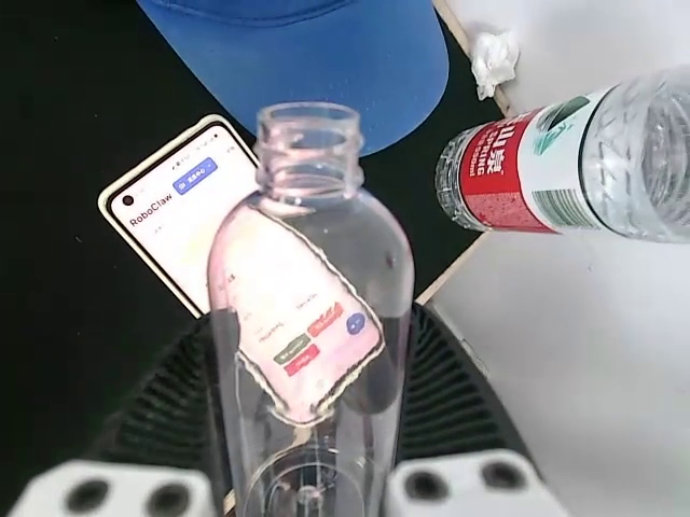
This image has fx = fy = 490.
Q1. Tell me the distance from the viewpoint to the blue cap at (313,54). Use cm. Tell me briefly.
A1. The blue cap at (313,54) appears at a camera distance of 24.8 centimeters.

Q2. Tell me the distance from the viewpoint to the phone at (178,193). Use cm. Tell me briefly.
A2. The phone at (178,193) appears at a camera distance of 24.6 centimeters.

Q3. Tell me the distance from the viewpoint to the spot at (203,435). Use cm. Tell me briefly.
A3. The spot at (203,435) appears at a camera distance of 9.3 centimeters.

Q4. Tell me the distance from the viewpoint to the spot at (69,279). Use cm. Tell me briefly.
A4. The spot at (69,279) appears at a camera distance of 23.7 centimeters.

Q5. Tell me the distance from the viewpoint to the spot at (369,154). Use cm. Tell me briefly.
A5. The spot at (369,154) appears at a camera distance of 28.1 centimeters.

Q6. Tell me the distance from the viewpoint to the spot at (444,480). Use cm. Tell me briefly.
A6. The spot at (444,480) appears at a camera distance of 7.8 centimeters.

